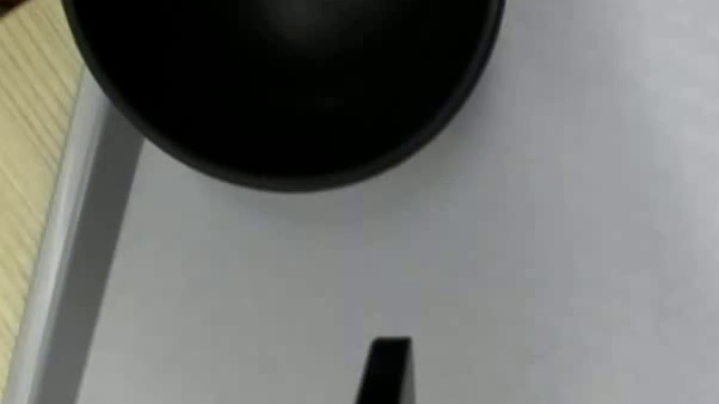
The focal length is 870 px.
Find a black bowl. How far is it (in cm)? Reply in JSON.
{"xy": [287, 17], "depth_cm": 28.6}
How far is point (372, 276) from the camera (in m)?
0.318
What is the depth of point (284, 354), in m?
0.326
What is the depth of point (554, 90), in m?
0.301
